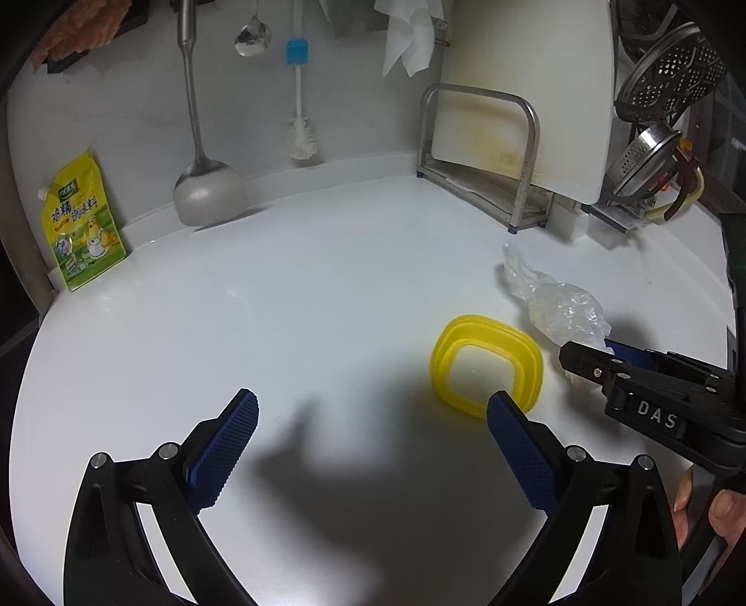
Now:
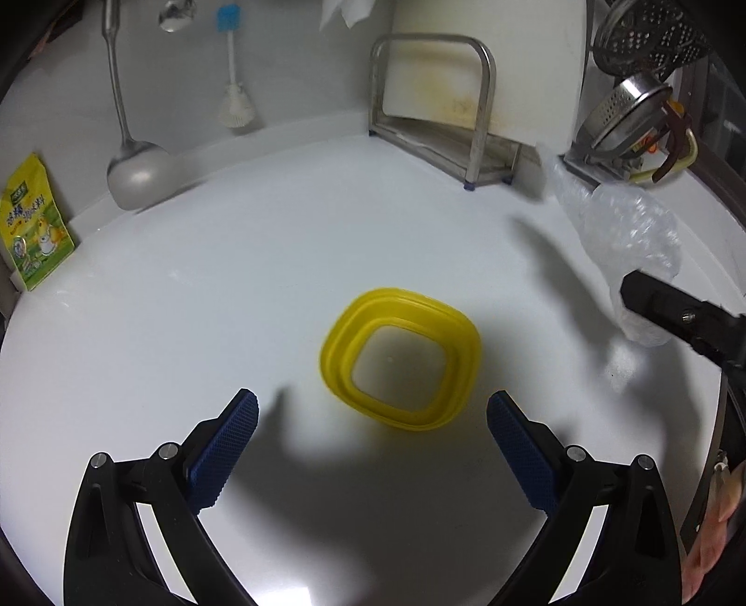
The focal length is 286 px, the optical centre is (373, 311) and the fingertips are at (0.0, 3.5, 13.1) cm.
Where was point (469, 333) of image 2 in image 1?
[533, 350]
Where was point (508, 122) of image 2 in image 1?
[546, 173]
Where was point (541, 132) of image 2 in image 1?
[573, 183]
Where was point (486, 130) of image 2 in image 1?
[529, 181]
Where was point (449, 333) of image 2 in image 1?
[517, 351]
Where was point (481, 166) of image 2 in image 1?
[523, 212]
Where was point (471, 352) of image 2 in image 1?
[534, 366]
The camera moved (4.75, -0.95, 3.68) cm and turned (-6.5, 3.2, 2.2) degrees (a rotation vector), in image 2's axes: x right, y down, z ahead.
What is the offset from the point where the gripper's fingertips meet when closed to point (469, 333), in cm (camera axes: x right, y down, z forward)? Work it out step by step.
In image 1: (533, 350)
Lens distortion: too large to triangulate
Depth ~ 14.1 cm
Right of the camera ~ 5.0 cm
Down from the camera ~ 1.1 cm
Offset = (right, down, depth) - fingertips = (5.0, 1.1, 14.1) - (0.0, 3.5, 13.1) = (5.0, -2.4, 1.0) cm
Would the fingertips close on that exact spot? no
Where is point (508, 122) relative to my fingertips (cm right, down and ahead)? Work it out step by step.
In image 1: (546, 173)
Lens distortion: too large to triangulate
Depth ~ 20.0 cm
Right of the camera ~ 12.6 cm
Down from the camera ~ -17.5 cm
Offset = (right, down, depth) - fingertips = (12.6, -17.5, 20.0) - (0.0, 3.5, 13.1) = (12.6, -21.0, 6.9) cm
Would the fingertips close on that exact spot? no
